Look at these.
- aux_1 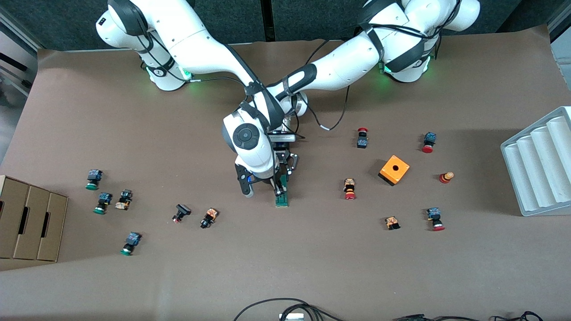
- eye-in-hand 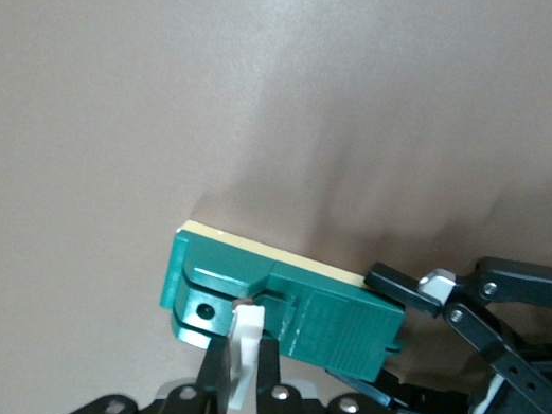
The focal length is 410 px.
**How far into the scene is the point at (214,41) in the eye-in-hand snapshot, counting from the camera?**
The point at (214,41) in the eye-in-hand snapshot has a depth from the camera of 7.8 inches.

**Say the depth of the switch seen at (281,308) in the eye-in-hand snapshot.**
The switch seen at (281,308) in the eye-in-hand snapshot lies at roughly 7.6 inches from the camera.

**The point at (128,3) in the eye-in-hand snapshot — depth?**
The point at (128,3) in the eye-in-hand snapshot lies at roughly 7.9 inches from the camera.

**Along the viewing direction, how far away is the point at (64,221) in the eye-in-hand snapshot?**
The z-distance from the camera to the point at (64,221) in the eye-in-hand snapshot is 9.1 inches.

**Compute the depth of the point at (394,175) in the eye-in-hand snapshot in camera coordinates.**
The camera is separated from the point at (394,175) in the eye-in-hand snapshot by 8.0 inches.

